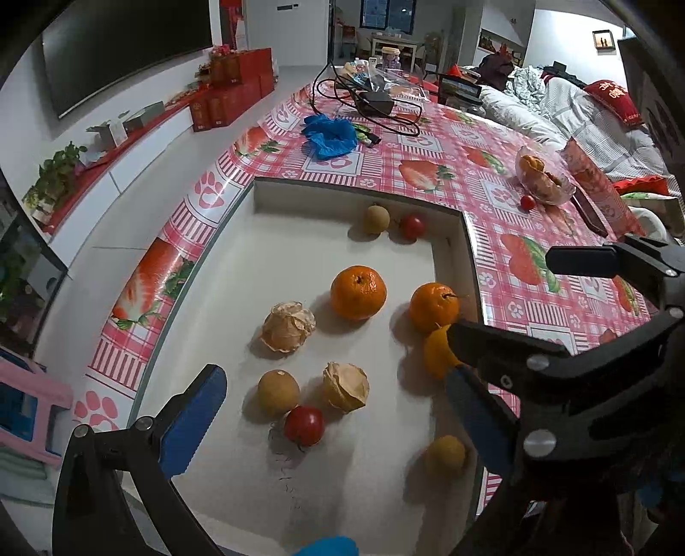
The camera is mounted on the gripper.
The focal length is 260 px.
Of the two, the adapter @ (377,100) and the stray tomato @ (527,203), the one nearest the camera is the stray tomato.
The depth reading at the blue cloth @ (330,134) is 14 in.
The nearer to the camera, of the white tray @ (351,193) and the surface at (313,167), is the white tray @ (351,193).
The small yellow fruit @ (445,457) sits 5 in from the camera.
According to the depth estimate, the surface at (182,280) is 8 in from the camera.
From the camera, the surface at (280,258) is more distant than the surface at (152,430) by 7 in.
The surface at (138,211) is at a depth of 42 in.
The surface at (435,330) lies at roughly 7 in from the camera.
